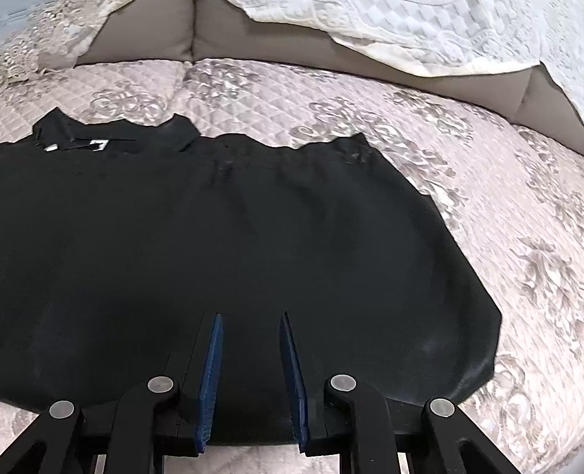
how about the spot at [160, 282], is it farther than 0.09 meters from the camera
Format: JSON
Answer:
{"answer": true}
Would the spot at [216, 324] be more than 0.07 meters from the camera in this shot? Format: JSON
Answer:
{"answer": true}
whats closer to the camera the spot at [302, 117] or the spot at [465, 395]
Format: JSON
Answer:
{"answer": "spot at [465, 395]"}
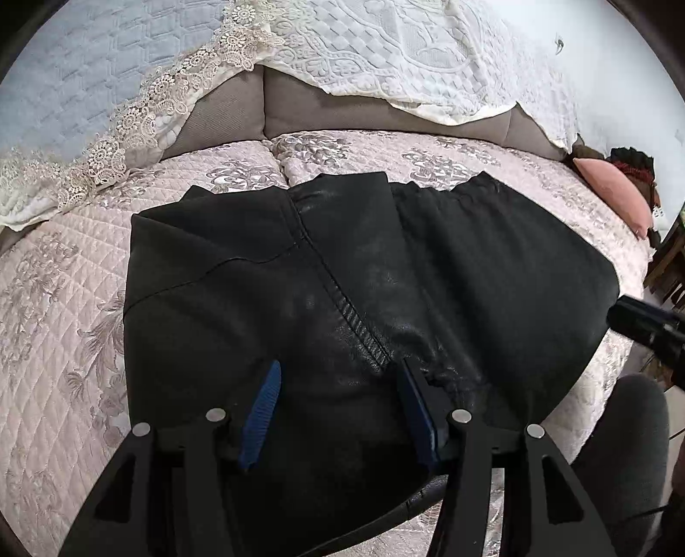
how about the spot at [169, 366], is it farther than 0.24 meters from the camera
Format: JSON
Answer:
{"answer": false}
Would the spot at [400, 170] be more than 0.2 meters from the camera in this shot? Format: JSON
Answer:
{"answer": true}
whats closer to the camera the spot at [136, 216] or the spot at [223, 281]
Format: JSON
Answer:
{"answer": "spot at [223, 281]"}
